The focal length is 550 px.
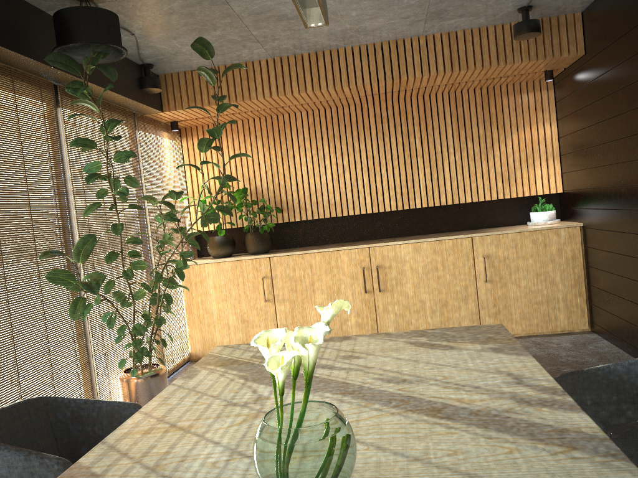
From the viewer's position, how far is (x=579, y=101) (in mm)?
6062

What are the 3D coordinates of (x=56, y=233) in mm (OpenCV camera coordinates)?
(-2259, -51, 4752)

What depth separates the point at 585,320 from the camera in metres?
6.43

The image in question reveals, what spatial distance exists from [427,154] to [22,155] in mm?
4704

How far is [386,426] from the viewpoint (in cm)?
201

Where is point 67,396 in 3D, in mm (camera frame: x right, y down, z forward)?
(-2023, 1266, 4447)

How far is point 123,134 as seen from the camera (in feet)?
20.2

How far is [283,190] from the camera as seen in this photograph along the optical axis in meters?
7.39

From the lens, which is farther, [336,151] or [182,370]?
[336,151]

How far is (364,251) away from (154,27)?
3386 mm

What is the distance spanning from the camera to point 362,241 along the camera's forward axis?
7.47 metres

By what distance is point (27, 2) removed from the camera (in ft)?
13.3

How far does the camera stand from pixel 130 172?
19.5 ft

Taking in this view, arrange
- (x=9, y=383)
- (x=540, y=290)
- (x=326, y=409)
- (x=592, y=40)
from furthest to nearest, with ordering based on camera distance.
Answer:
(x=540, y=290)
(x=592, y=40)
(x=9, y=383)
(x=326, y=409)

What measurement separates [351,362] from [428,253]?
392cm

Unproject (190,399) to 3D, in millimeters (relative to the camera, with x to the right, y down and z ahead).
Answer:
(-596, 746, 2570)

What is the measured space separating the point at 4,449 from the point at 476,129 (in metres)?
6.20

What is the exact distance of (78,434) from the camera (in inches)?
114

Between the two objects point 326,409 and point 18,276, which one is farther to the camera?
point 18,276

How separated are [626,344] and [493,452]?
453cm

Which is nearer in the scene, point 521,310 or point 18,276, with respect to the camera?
point 18,276

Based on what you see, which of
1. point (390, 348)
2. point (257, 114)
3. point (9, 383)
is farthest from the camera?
point (257, 114)

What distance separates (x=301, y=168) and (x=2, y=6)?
428 cm
